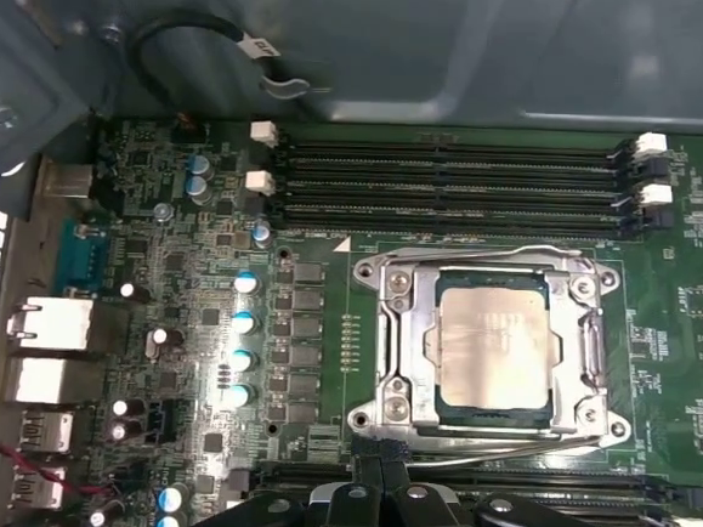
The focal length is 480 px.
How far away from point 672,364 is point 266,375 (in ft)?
0.506

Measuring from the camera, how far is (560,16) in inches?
5.67

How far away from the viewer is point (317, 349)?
17.6 cm

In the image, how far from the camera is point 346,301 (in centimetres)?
18.7

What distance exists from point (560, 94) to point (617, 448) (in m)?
0.134

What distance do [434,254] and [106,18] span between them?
0.135 meters

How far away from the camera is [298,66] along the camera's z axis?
174 mm

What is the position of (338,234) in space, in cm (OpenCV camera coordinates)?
(-0.5, -1.1, 19.3)

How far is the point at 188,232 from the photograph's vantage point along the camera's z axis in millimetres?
194

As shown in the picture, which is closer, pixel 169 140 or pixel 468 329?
pixel 468 329

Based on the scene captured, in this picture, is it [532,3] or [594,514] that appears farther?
[594,514]

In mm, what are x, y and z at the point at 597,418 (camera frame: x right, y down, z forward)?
(89, 56, 171)

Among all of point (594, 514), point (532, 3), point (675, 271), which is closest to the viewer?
point (532, 3)

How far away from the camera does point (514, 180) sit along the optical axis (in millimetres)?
194

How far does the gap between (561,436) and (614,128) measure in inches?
4.98

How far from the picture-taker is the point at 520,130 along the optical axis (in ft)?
0.663

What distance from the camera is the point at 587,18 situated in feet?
0.473

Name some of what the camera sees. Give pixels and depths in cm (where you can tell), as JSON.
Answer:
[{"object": "wire lever", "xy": [472, 460]}, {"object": "cpu", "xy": [494, 343], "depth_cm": 17.5}]
